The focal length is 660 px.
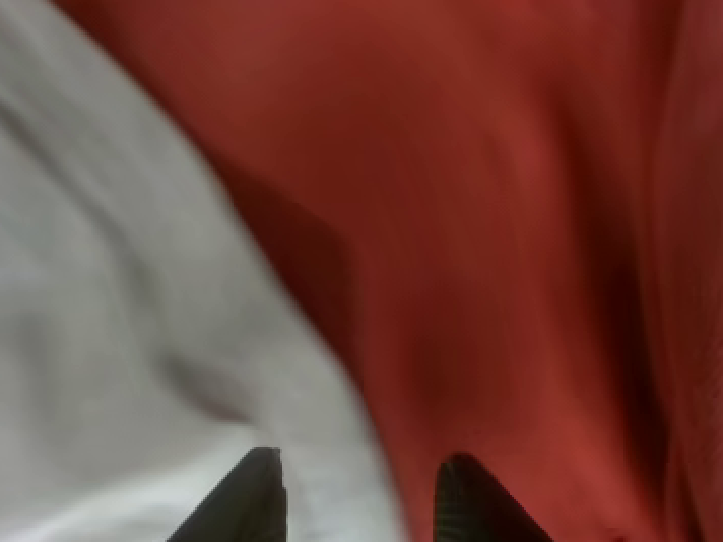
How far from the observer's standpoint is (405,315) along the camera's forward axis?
131 mm

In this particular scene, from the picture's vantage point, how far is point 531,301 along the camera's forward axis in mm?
126

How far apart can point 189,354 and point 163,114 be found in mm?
51

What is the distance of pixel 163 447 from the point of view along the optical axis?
138 mm

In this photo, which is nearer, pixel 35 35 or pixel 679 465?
pixel 679 465

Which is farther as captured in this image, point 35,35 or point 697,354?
point 35,35

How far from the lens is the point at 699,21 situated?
11.9cm

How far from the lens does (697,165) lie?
119 millimetres

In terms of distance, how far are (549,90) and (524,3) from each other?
0.018m

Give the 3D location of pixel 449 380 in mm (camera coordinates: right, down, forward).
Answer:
(17, 21, 129)

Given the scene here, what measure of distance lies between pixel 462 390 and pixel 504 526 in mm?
59

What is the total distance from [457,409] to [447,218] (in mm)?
37

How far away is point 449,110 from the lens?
0.129m

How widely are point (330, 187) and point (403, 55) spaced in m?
0.030

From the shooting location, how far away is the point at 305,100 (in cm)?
13.4

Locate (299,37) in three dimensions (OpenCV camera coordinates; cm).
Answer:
(-1.3, -4.9, 13.5)

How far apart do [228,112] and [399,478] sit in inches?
3.22

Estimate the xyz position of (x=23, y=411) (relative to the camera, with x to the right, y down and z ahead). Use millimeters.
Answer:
(-73, 30, 143)

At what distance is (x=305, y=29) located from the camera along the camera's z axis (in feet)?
0.441

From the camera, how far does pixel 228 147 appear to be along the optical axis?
137mm
